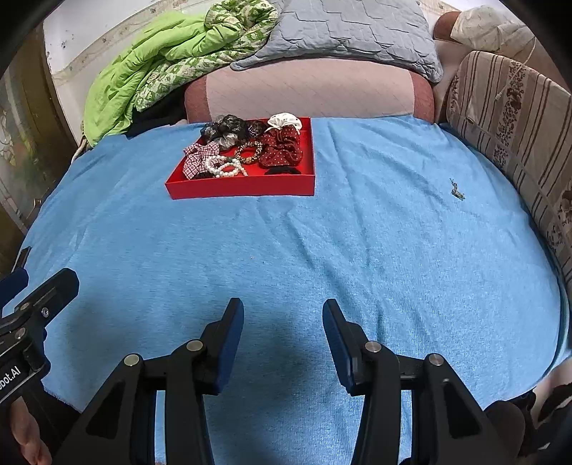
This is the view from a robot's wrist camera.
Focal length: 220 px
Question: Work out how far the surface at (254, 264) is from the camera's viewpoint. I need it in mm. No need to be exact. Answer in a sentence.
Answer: I'd estimate 242 mm.

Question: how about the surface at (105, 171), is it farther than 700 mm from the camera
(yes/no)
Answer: no

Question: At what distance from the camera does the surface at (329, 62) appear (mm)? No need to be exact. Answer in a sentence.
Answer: It's about 454 mm away.

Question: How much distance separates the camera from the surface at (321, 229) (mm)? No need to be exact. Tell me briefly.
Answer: 270 mm or so.

